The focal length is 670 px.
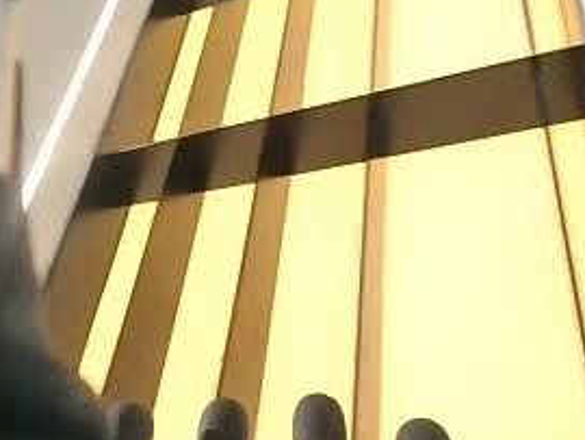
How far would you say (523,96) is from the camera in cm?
91.6

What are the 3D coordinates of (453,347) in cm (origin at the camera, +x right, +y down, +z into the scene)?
(17.1, 13.8, 72.0)

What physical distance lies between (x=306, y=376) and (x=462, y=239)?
249 millimetres

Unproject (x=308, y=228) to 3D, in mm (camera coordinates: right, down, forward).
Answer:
(22, 13, 908)

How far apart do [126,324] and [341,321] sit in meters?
0.312

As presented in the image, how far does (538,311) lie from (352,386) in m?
0.209

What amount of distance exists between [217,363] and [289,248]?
0.183m

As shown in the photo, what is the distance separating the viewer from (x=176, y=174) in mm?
1063

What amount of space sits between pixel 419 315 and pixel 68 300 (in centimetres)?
49.6

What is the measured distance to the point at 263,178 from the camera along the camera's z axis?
1034 mm

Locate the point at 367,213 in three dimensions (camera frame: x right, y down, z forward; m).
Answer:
(0.098, -0.007, 0.894)

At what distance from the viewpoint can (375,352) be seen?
2.438ft

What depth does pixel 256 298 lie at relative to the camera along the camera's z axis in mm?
852

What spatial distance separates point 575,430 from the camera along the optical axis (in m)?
0.625

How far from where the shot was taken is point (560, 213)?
31.27 inches

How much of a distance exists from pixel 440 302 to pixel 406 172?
22.3 cm

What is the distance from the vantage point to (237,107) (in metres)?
1.044

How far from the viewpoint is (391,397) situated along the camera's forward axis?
0.701m
